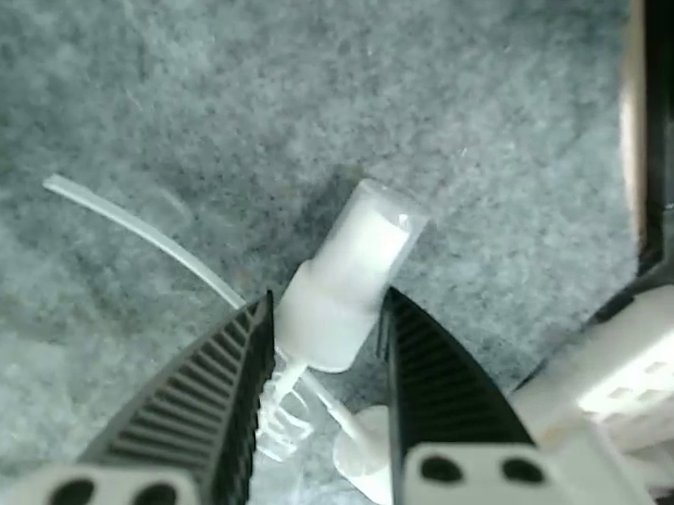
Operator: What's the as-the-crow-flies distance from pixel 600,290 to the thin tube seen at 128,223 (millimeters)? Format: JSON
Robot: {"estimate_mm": 131}
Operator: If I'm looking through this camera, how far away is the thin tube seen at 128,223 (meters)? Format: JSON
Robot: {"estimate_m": 0.124}
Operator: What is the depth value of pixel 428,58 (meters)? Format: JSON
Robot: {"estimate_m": 0.110}
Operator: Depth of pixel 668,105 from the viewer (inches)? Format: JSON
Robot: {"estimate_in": 4.6}
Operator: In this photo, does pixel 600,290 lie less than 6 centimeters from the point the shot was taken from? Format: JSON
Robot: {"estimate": false}
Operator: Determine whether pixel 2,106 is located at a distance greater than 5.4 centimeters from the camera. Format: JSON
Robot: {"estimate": true}
